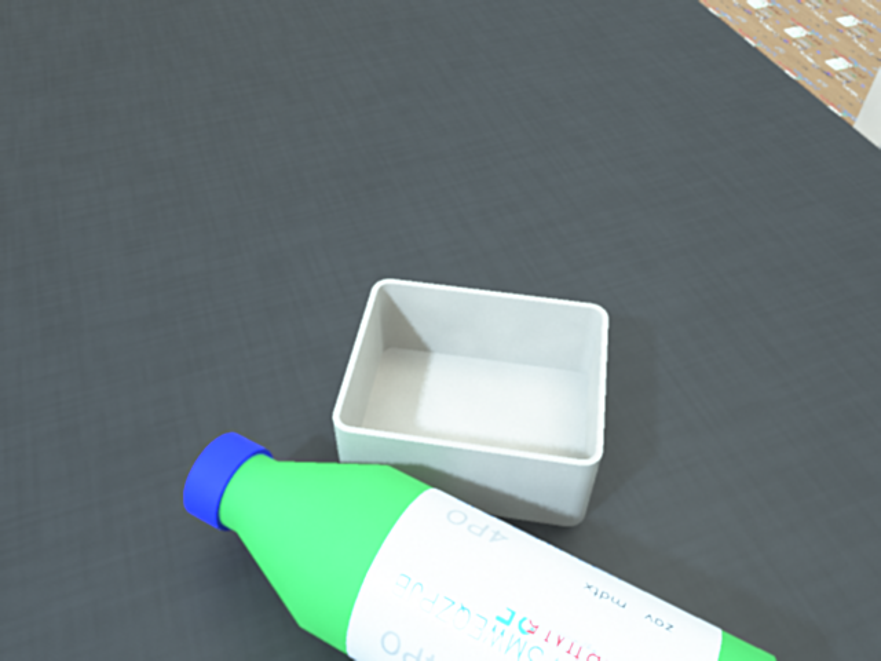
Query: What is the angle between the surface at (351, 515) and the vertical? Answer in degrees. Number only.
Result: 85
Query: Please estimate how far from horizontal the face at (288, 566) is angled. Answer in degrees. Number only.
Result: 57
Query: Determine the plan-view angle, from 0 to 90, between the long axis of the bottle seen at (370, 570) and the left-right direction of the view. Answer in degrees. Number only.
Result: 29
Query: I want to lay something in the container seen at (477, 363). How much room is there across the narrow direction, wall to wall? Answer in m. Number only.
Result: 0.070
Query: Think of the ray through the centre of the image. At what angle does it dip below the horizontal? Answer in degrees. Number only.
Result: 48
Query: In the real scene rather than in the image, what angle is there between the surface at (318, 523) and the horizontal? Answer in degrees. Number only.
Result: 28
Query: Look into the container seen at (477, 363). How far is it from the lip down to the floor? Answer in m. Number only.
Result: 0.039
